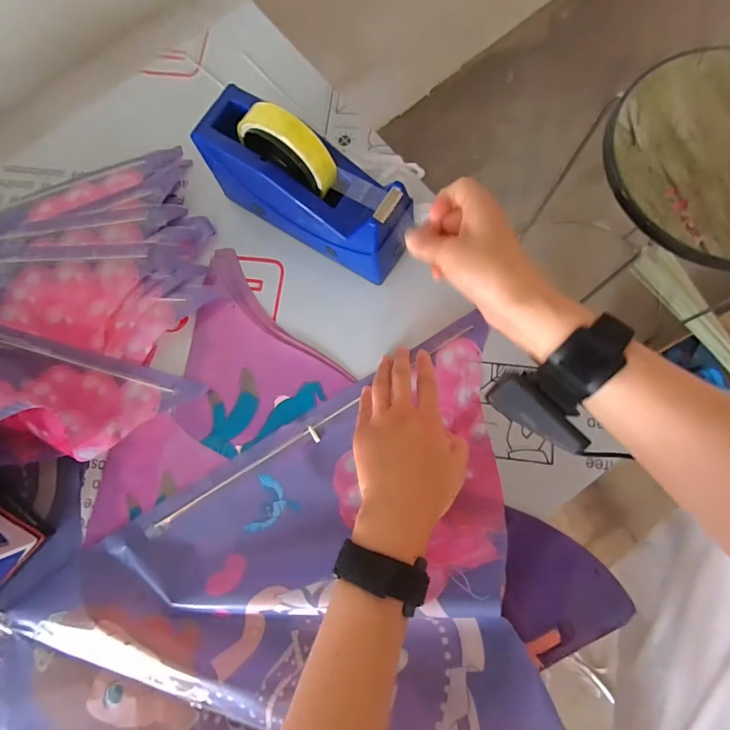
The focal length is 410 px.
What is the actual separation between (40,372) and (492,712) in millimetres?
518

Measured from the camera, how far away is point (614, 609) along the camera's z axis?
1.152ft

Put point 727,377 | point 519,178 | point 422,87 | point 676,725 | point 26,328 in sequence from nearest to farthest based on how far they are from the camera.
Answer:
1. point 676,725
2. point 26,328
3. point 727,377
4. point 519,178
5. point 422,87

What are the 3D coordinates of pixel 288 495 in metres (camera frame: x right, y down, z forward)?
(-0.073, 0.123, 0.386)

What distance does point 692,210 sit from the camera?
456mm

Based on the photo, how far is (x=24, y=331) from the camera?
410mm

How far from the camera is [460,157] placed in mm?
975

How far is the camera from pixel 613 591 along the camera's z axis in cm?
35.1

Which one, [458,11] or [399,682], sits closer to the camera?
[399,682]

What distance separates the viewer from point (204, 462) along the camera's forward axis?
1.291ft

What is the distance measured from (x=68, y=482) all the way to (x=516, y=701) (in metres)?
0.446

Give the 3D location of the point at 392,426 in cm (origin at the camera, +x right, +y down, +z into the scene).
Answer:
(2.2, 4.9, 32.8)

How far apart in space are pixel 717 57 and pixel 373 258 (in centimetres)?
51.4

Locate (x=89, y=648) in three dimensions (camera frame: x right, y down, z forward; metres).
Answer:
(-0.239, 0.245, 0.354)

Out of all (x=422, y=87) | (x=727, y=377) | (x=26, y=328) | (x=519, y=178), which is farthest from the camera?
(x=422, y=87)

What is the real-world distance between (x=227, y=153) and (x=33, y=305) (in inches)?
9.98

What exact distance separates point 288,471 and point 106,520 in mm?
183

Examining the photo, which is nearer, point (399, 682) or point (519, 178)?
point (399, 682)

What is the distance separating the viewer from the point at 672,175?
467 mm

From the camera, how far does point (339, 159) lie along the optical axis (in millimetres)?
363

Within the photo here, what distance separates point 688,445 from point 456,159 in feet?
3.001

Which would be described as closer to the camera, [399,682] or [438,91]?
[399,682]

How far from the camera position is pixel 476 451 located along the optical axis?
0.382m
